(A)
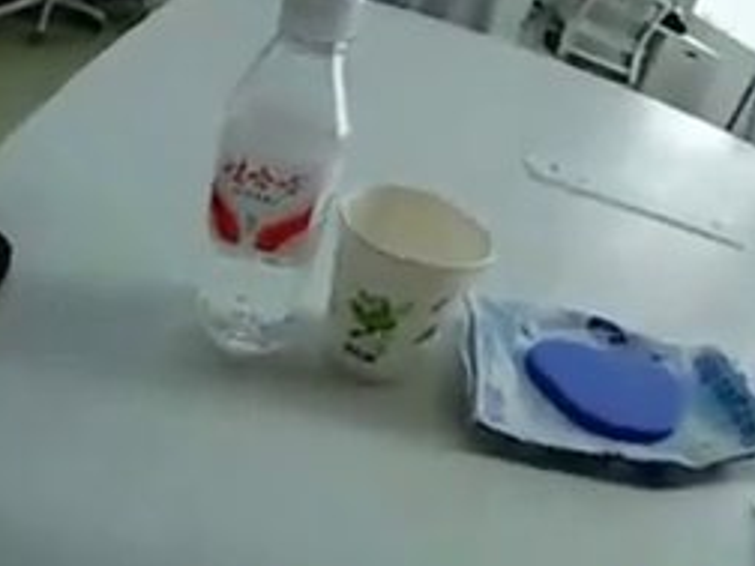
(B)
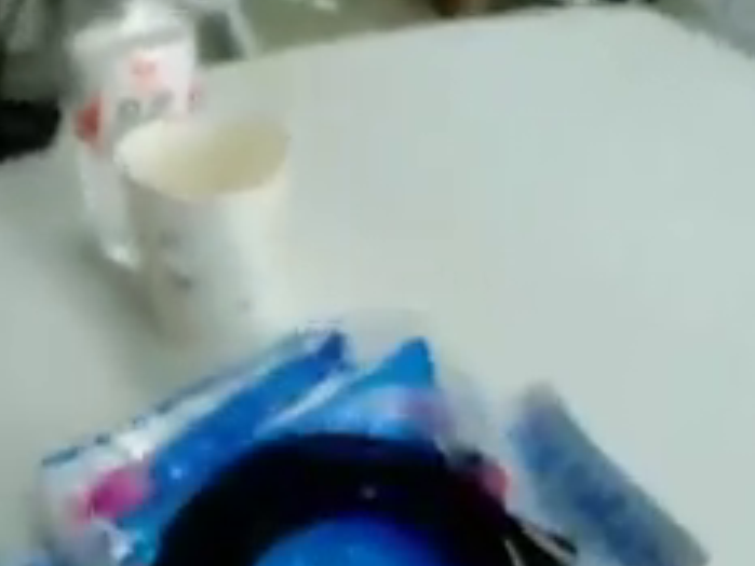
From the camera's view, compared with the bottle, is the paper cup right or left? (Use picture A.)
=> right
